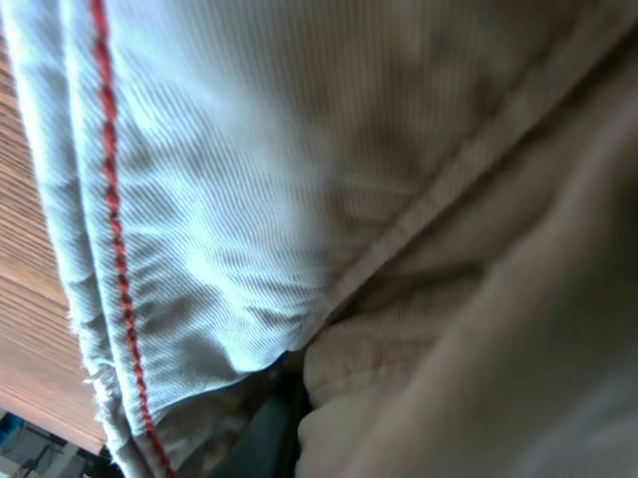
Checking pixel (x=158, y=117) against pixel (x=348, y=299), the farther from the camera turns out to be pixel (x=348, y=299).
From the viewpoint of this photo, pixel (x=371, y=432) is 7 centimetres away.
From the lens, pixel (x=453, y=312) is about 8 centimetres away.
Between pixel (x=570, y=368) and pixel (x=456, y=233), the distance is 3 centimetres.
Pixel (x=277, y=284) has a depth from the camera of 8 centimetres.
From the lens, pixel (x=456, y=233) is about 7 centimetres away.
